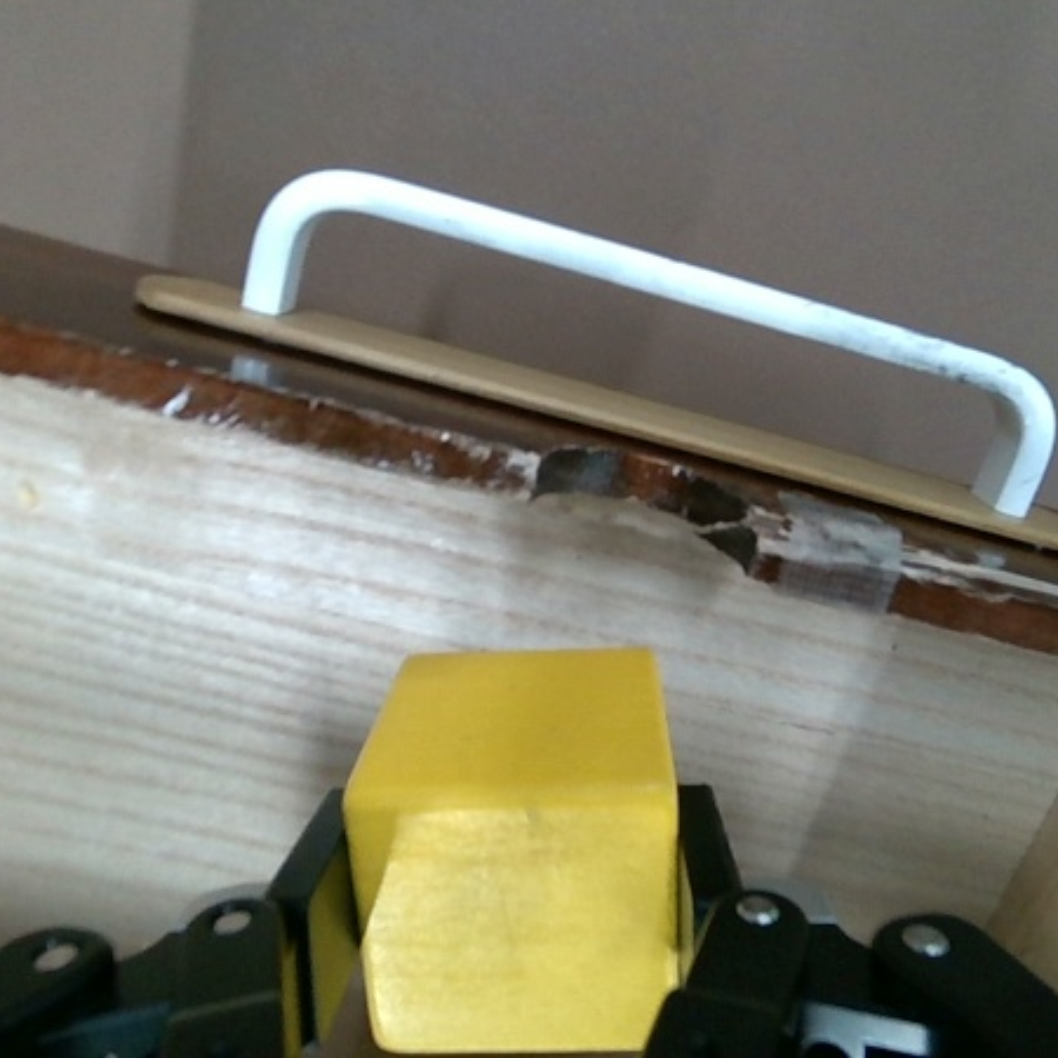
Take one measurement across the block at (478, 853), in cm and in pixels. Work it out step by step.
Physical size ~ 4.8 cm
Edge pixels: (350, 858), (679, 846)
Size in the image = sqrt((679 - 350)**2 + (858 - 846)**2) = 329 px
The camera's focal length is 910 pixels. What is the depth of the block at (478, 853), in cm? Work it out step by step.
Depth = focal length * physical size / size in the image = 910 * 4.8 / 329 = 13.3 cm
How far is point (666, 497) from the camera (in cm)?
16.5
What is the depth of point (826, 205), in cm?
31.1
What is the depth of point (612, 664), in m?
0.17
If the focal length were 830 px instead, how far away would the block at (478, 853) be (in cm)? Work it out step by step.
Depth = focal length * physical size / size in the image = 830 * 4.8 / 329 = 12.1 cm
